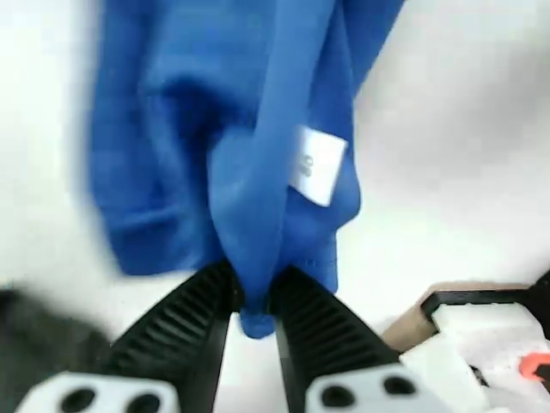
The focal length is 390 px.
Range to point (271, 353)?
25.0 centimetres, roughly.
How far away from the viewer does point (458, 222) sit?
About 20.6 centimetres from the camera.
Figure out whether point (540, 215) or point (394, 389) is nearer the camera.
Point (394, 389), by the look of it.
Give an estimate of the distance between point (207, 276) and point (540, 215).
Best guess: 18.4 centimetres.
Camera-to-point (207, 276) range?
Close to 11.6 centimetres.
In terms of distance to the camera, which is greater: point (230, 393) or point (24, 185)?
Point (230, 393) is deeper.
